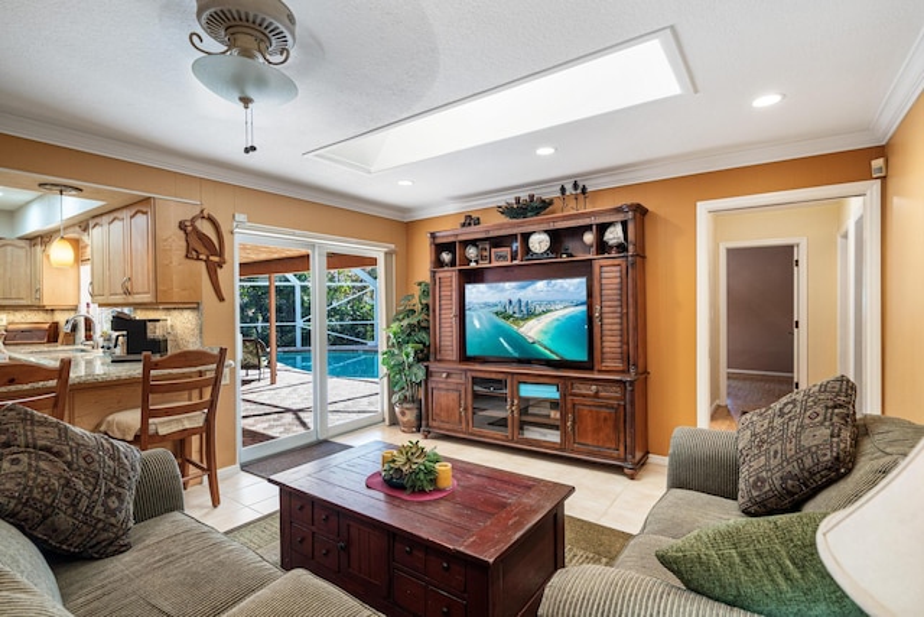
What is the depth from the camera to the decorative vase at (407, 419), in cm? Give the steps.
Edges: (407, 402), (407, 433)
Actual size across the view ≈ 31.9 cm
Apparent size = 433 − 402 = 31 px
Focal length ≈ 450 px
Depth = focal length × actual size / apparent size = 450 × 31.9 / 31 = 463.1 cm
